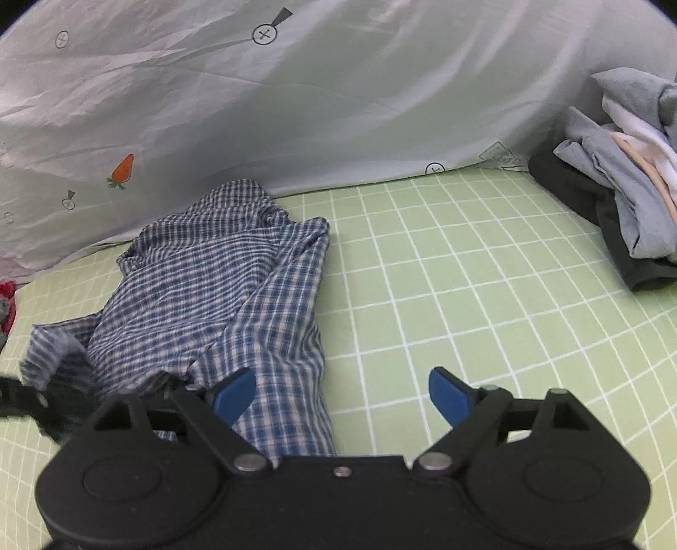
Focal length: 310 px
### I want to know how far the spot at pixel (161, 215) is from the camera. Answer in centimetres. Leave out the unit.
41.4

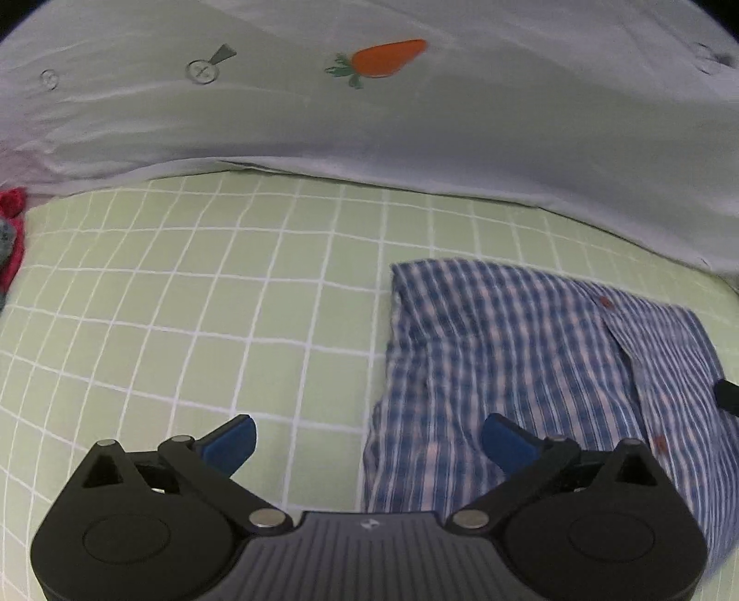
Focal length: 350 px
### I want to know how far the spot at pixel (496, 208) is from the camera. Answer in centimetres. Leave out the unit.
32.0

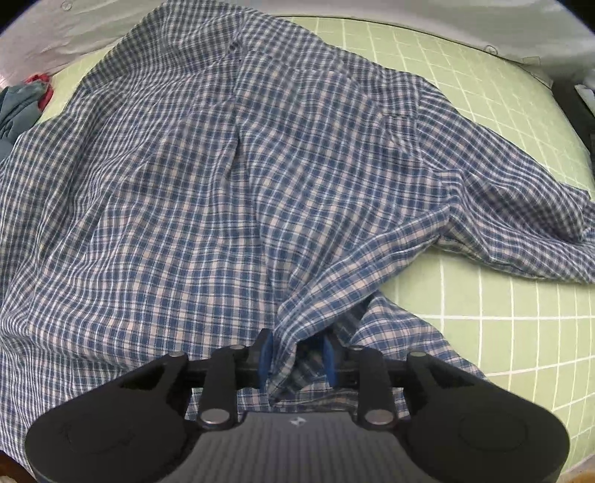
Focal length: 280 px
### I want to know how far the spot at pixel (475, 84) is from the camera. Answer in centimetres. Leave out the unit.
27.7

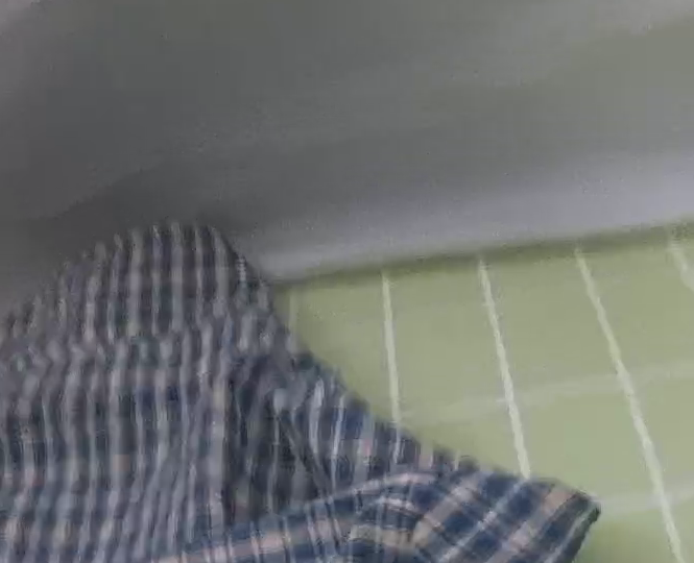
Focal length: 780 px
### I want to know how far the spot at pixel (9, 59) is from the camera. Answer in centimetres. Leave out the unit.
25.7

